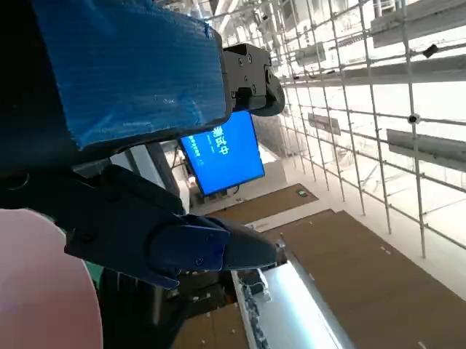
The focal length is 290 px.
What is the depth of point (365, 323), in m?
2.094
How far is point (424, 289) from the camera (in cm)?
223.6
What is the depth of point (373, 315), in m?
2.133
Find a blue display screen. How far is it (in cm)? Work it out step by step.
Pixel: (222, 152)
Opposite edges: (190, 165), (257, 141)
Span in the image = √((257 - 190)² + (165 - 141)²) = 71 px
Physical span ≈ 34.0 cm
Distance from the camera = focal length · physical span / span in the image = 290 · 34.0 / 71 = 138.9 cm
